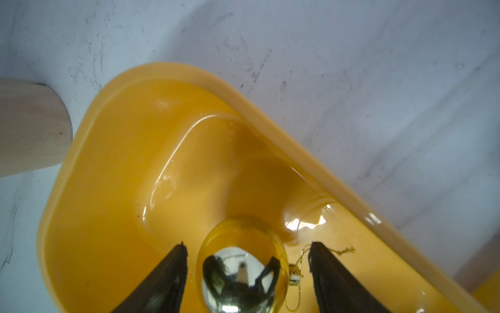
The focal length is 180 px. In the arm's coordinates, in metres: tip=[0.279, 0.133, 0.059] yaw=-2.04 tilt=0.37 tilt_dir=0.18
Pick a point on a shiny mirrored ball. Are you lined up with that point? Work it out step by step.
Shiny mirrored ball: pixel (243, 274)
Spot straight below the gripper: (260, 214)
Error right in the image ≈ -0.003 m
Error up in the image ≈ -0.015 m
Image right, in the arm's axes = (cos(yaw), sin(yaw)) = (cos(-2.04), sin(-2.04)) = (-0.452, -0.892)
Image up, in the arm's axes = (-sin(yaw), cos(yaw)) = (0.892, -0.452)
Move = error right · image right + error up · image up = -0.003 · (-0.452, -0.892) + (-0.015) · (0.892, -0.452) = (-0.012, 0.009) m
New position = tip + move = (0.279, 0.133) + (-0.012, 0.009) = (0.267, 0.142) m
Length of the move = √((-0.012)² + 0.009²) = 0.015 m
Lined up (within 0.02 m)? 0.015 < 0.02, so yes
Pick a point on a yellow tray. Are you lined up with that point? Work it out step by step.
Yellow tray: pixel (108, 162)
Spot straight below the gripper: (260, 214)
Error right in the image ≈ -0.082 m
Error up in the image ≈ 0.044 m
Image right, in the arm's axes = (cos(yaw), sin(yaw)) = (cos(-2.04), sin(-2.04)) = (-0.452, -0.892)
Image up, in the arm's axes = (-sin(yaw), cos(yaw)) = (0.892, -0.452)
Move = error right · image right + error up · image up = -0.082 · (-0.452, -0.892) + 0.044 · (0.892, -0.452) = (0.076, 0.053) m
New position = tip + move = (0.279, 0.133) + (0.076, 0.053) = (0.355, 0.186) m
Length of the move = √(0.076² + 0.053²) = 0.093 m
Lined up (within 0.02 m)? 0.093 ≥ 0.02, so no
